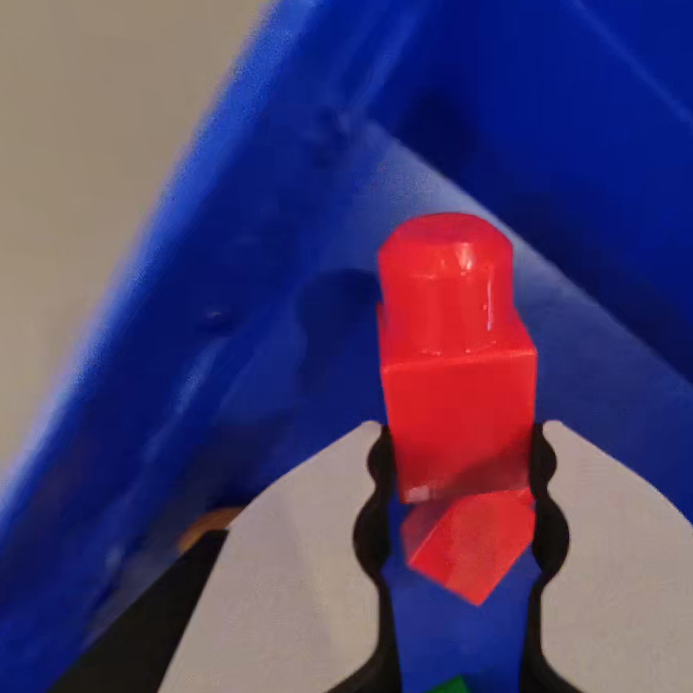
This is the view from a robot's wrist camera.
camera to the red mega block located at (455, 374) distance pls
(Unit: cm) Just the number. 11.3
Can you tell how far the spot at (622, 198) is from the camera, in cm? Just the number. 15.9
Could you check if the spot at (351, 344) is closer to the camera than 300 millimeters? Yes.
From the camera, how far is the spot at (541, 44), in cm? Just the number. 13.5
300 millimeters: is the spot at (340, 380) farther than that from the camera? No.
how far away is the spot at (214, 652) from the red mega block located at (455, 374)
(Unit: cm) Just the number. 6.7
